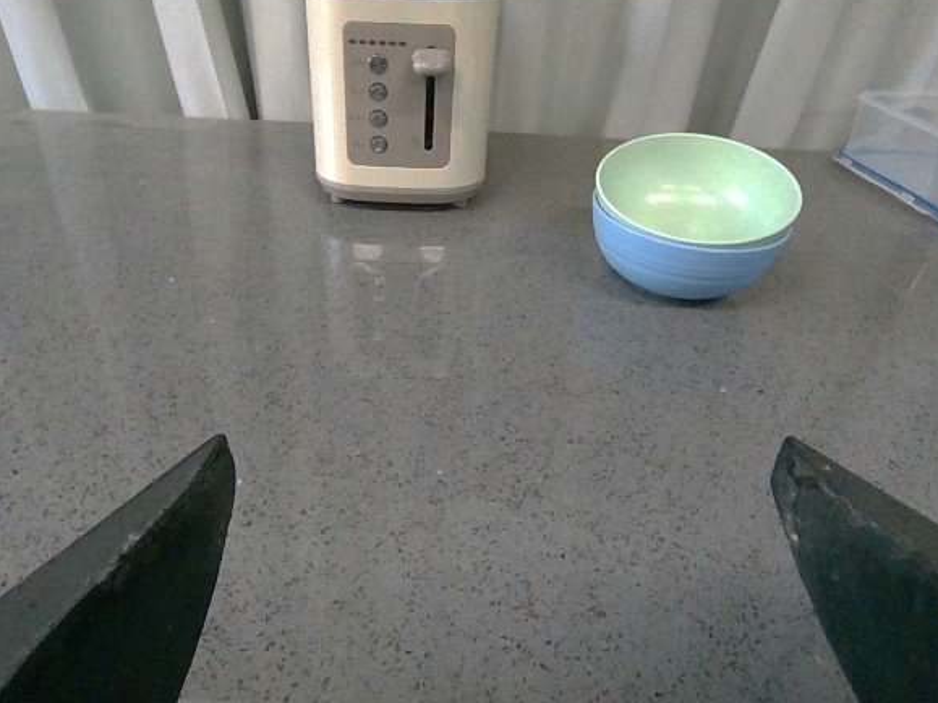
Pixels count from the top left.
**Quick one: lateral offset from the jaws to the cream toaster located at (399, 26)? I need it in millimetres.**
Something like 36 millimetres left.

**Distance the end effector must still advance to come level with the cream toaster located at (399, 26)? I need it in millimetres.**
Approximately 445 millimetres.

